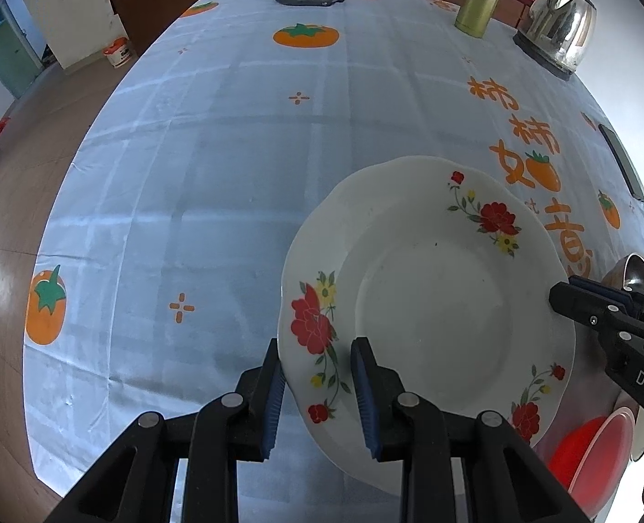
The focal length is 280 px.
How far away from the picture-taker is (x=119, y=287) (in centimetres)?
18.4

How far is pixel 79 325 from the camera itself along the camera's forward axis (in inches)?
6.81

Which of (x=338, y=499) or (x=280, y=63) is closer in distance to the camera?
(x=338, y=499)

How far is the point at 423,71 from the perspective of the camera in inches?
10.80

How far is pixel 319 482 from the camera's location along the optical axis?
14.5 cm

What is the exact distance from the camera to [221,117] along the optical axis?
240 mm

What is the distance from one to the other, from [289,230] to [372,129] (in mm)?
126

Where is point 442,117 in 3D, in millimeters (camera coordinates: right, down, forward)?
(125, -150, 245)

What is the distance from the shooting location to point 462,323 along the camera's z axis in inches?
5.64

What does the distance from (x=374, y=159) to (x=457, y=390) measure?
184 mm

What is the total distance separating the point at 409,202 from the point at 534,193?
188mm

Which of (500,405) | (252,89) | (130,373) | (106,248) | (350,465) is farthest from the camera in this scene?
(252,89)

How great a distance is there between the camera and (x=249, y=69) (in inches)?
10.53

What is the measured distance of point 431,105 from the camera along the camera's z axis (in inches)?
9.89

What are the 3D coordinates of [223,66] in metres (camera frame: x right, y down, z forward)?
(-0.121, -0.246, 0.273)

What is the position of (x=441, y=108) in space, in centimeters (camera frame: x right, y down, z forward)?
(12.9, -16.6, 25.1)

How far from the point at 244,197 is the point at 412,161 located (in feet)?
0.422

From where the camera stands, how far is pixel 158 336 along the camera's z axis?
173 millimetres

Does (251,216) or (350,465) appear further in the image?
(251,216)

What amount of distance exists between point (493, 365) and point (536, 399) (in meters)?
0.037

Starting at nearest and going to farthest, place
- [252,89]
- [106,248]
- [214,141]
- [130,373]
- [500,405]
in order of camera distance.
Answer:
[500,405], [130,373], [106,248], [214,141], [252,89]

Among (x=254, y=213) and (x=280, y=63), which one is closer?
(x=254, y=213)

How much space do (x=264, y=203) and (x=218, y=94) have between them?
0.536 feet
